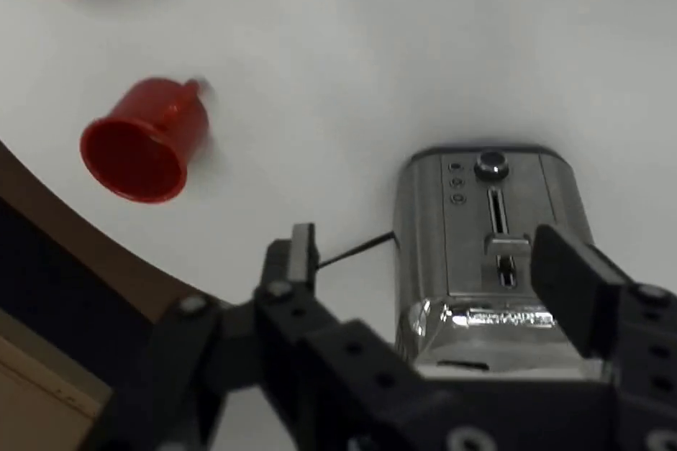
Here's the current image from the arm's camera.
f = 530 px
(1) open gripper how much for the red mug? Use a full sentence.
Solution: The red mug measures 73 millimetres across.
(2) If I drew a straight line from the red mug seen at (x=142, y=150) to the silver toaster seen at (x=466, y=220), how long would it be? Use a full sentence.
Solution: As the crow flies, the red mug seen at (x=142, y=150) to the silver toaster seen at (x=466, y=220) is 296 millimetres.
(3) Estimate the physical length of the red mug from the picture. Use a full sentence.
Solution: At its longest, the red mug measures roughly 110 millimetres.
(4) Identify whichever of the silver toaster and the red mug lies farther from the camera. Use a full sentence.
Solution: Of the silver toaster and the red mug, the one with the larger depth is the red mug.
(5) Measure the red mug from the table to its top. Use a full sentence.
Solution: The red mug stands 81 millimetres high.
